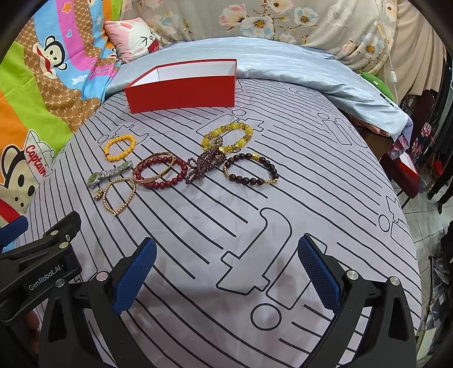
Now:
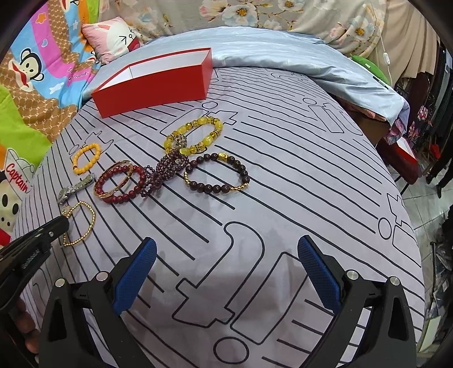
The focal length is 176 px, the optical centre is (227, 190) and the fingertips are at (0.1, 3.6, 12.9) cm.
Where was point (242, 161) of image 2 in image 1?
[271, 161]
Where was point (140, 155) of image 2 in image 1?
[179, 149]
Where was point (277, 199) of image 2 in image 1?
[300, 193]
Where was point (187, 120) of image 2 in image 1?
[220, 123]
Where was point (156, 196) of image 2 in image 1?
[199, 184]
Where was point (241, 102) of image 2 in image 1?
[266, 113]
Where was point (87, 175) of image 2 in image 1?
[123, 163]
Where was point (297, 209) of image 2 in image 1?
[315, 202]
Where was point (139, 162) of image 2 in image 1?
[178, 155]
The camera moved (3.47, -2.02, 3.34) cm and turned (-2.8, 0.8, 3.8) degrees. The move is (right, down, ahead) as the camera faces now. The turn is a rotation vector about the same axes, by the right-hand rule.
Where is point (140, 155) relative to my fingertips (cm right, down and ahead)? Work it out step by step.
Match in image 1: (179, 149)
Lens distortion: too large to triangulate
Depth ≈ 20.2 cm
Right of the camera ≈ -11.1 cm
Down from the camera ≈ -4.5 cm
Offset = (right, down, depth) − fingertips = (-11.1, -4.5, 20.2) − (0.1, 3.6, 12.9) = (-11.2, -8.1, 7.3) cm
Between the fingers? no
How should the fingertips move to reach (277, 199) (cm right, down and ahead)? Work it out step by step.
Match in image 1: (300, 193)
Lens distortion: too large to triangulate
Depth ≈ 15.8 cm
Right of the camera = (x − centre x) × depth / focal length = (277 − 227) × 15.8 / 176 = 4.5 cm
Down from the camera = (y − centre y) × depth / focal length = (199 − 190) × 15.8 / 176 = 0.8 cm
Offset = (right, down, depth) − fingertips = (4.5, 0.8, 15.8) − (0.1, 3.6, 12.9) = (4.4, -2.8, 2.9) cm
Between the fingers? no
